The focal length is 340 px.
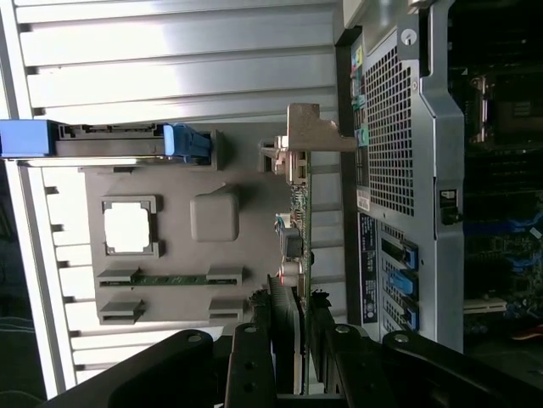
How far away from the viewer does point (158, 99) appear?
13.26 inches

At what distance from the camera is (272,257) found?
35.5 cm

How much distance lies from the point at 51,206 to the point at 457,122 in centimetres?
37.5

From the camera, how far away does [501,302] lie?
0.337 metres

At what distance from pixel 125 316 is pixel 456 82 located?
1.308 ft

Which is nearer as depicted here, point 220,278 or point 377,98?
point 377,98

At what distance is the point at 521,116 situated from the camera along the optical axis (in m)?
0.324

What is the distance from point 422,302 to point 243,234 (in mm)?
192

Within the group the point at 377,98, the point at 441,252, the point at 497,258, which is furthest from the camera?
the point at 497,258

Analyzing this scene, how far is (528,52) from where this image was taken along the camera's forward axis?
31.6 centimetres

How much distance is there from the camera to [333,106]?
0.339 meters

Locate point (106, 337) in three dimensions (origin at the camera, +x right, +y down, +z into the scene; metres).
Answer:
(-0.183, 0.145, 0.370)

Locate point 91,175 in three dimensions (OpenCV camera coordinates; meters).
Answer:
(-0.183, -0.033, 0.338)

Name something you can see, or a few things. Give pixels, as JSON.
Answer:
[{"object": "gpu", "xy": [299, 213]}]

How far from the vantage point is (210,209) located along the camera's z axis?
205 millimetres

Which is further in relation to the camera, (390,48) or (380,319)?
(380,319)

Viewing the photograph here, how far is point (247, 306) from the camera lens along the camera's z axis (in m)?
0.357

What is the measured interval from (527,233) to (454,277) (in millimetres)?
222
